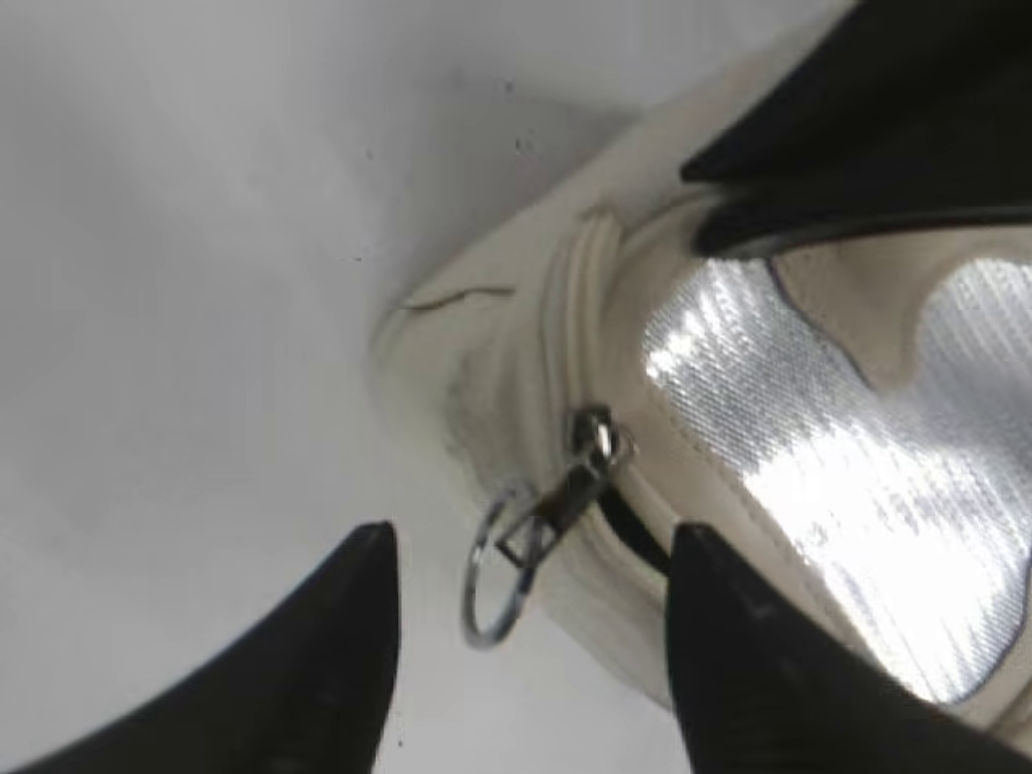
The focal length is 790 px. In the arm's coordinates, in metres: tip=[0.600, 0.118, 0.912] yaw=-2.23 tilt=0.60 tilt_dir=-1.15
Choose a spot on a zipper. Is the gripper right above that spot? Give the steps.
Zipper: pixel (566, 347)
Going straight down, the gripper lands at: (387, 532)
Error right in the image ≈ 0.006 m
Error up in the image ≈ 0.038 m
Image right, in the arm's axes = (cos(yaw), sin(yaw)) = (cos(-2.23), sin(-2.23)) = (-0.612, -0.790)
Image up, in the arm's axes = (-sin(yaw), cos(yaw)) = (0.790, -0.612)
Move = error right × image right + error up × image up = 0.006 × (-0.612, -0.790) + 0.038 × (0.790, -0.612) = (0.026, -0.028) m
New position = tip + move = (0.600, 0.118) + (0.026, -0.028) = (0.626, 0.090) m
Length of the move = √(0.026² + (-0.028)²) = 0.038 m
Lined up (within 0.02 m)? 0.038 ≥ 0.02, so no
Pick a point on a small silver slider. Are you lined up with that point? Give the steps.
Small silver slider: pixel (594, 444)
Going straight down, the gripper lands at: (387, 532)
Error right in the image ≈ 0.010 m
Error up in the image ≈ 0.023 m
Image right, in the arm's axes = (cos(yaw), sin(yaw)) = (cos(-2.23), sin(-2.23)) = (-0.612, -0.790)
Image up, in the arm's axes = (-sin(yaw), cos(yaw)) = (0.790, -0.612)
Move = error right × image right + error up × image up = 0.010 × (-0.612, -0.790) + 0.023 × (0.790, -0.612) = (0.012, -0.022) m
New position = tip + move = (0.600, 0.118) + (0.012, -0.022) = (0.612, 0.096) m
Length of the move = √(0.012² + (-0.022)²) = 0.025 m
Lined up (within 0.02 m)? 0.025 ≥ 0.02, so no
